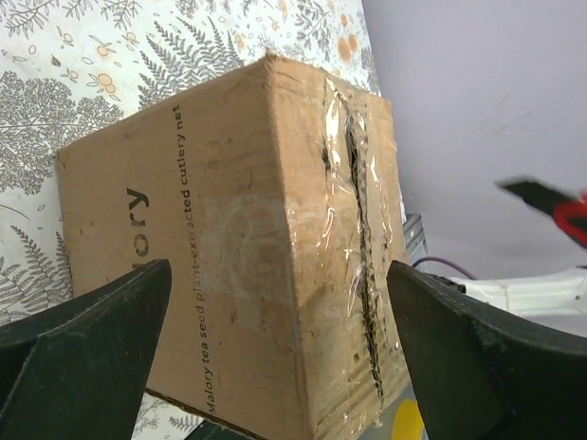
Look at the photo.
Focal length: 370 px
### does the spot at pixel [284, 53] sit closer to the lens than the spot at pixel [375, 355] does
No.

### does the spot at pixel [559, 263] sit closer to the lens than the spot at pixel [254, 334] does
No.

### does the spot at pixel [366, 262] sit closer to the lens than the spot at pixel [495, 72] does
Yes.

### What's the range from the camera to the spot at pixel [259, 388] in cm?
15.6 centimeters.

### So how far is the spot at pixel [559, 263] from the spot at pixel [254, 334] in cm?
75.1 centimeters.

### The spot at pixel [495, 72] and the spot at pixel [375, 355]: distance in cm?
64.5 centimeters.

